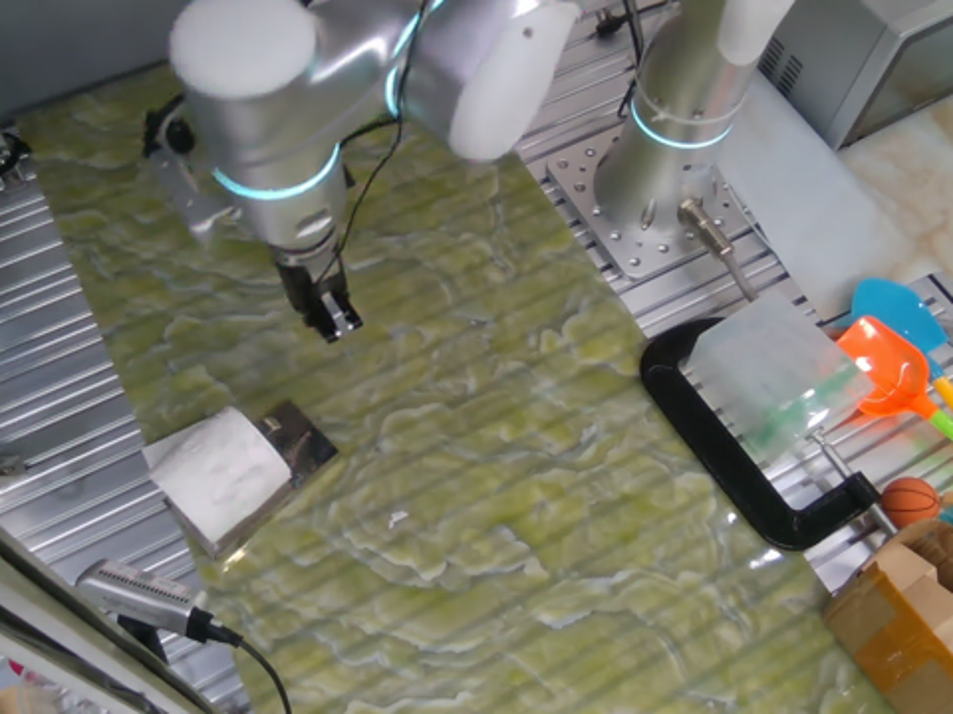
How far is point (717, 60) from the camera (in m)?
0.96
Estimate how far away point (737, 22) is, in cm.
89.8
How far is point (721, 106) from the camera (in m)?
1.03
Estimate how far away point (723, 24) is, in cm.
91.1
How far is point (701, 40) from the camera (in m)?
0.95
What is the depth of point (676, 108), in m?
1.03
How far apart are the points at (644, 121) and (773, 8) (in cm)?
21.3
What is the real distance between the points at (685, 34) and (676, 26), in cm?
1.8
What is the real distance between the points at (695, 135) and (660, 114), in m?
0.05
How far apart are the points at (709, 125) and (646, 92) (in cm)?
8.3
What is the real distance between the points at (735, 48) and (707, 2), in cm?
6.3
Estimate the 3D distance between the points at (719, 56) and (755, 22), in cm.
5.8
